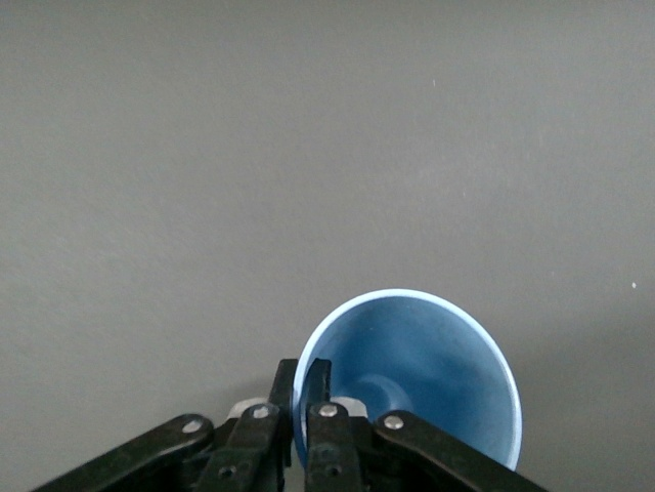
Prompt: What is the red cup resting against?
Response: The cup is blue, not red.

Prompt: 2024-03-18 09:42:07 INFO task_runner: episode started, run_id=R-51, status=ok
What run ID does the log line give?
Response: The run ID is R-51.

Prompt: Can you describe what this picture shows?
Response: A black gripper has one finger inside and one outside the rim of a light blue cup, above a plain grey surface.

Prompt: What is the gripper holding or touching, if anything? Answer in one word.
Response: Cup

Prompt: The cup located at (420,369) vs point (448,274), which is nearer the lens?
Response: The cup located at (420,369) is nearer.

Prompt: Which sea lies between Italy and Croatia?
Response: The Adriatic Sea lies between Italy and Croatia.

